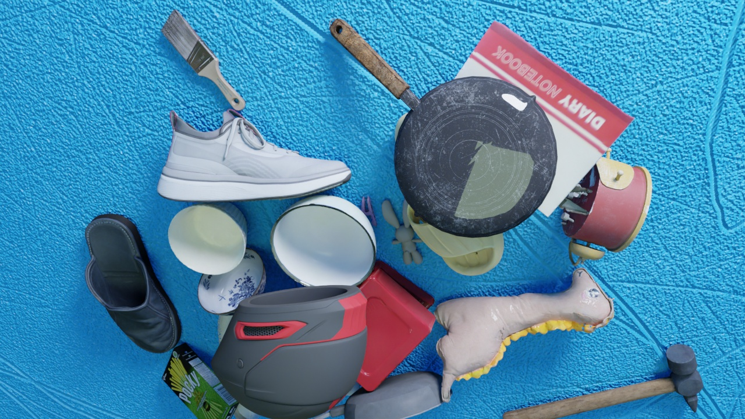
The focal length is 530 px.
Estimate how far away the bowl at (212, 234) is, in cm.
80.7
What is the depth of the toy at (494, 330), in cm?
79.7
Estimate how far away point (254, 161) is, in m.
0.694
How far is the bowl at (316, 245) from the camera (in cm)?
78.1
